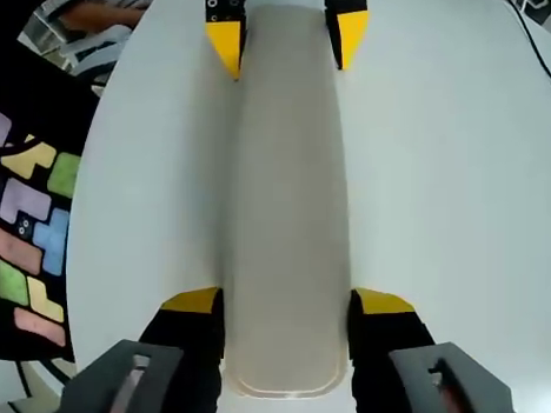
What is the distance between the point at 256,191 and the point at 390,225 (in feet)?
0.257

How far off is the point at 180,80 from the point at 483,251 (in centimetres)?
24.5

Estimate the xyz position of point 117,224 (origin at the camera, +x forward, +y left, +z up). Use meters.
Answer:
(0.136, 0.101, -0.014)

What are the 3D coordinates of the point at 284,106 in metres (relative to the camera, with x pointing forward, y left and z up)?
(0.116, -0.004, 0.049)

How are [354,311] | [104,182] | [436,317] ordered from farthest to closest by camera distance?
[104,182] > [436,317] > [354,311]

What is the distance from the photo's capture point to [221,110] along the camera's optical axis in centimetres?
14.8

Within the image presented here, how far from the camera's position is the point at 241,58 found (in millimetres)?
134

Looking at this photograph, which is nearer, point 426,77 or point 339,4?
point 339,4

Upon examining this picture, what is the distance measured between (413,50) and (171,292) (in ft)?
0.829

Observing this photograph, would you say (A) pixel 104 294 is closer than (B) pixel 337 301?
No

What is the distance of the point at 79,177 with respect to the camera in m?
0.144

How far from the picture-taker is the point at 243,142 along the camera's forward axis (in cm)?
11.4

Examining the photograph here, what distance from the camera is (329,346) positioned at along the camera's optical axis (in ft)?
0.302

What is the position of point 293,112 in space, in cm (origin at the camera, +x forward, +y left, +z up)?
(11.5, -0.9, 4.6)

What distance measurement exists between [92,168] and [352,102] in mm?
189

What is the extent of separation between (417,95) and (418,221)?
0.303ft

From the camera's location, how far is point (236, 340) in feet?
0.308

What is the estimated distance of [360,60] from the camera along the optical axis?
152 millimetres

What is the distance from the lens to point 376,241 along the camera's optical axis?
12.8cm

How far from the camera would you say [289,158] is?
0.361ft

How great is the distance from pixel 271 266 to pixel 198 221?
0.183 feet

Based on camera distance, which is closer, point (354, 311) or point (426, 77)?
point (354, 311)

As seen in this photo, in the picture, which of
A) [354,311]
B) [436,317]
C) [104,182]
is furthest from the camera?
[104,182]
